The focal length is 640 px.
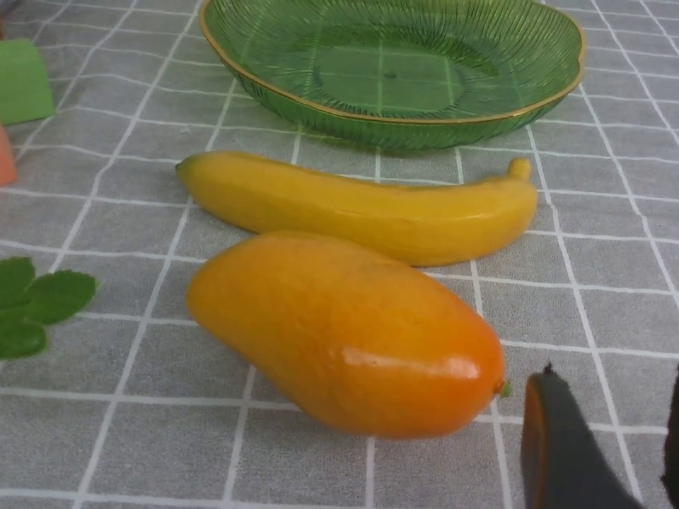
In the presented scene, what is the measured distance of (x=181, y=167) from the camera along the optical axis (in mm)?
315

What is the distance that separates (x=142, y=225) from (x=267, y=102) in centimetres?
11.0

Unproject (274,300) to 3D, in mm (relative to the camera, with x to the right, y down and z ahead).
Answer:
(-22, 15, 216)

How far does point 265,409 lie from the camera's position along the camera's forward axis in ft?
0.796

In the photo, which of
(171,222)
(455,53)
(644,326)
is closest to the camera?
(644,326)

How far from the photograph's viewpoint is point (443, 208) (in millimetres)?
290

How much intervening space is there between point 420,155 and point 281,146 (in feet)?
0.266

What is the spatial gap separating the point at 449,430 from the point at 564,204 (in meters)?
0.182

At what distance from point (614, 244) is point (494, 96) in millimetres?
147

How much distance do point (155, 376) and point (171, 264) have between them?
0.063 metres

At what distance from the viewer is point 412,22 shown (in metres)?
0.491

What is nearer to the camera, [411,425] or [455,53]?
[411,425]

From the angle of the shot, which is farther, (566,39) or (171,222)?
(566,39)

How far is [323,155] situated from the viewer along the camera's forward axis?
0.372 meters

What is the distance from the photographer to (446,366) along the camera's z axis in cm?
19.7

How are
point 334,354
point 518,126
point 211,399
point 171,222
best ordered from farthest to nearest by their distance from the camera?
1. point 518,126
2. point 171,222
3. point 211,399
4. point 334,354

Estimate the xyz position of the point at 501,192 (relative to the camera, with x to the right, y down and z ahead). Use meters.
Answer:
(0.076, -0.029, 0.300)

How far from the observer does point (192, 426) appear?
237 millimetres

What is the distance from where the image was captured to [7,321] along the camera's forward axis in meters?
0.256

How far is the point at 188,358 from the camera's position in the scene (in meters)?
0.260

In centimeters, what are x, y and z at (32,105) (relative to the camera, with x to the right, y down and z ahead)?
(-17.5, -8.5, 37.8)

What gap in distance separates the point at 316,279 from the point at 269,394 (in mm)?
58

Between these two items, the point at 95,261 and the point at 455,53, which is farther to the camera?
the point at 455,53
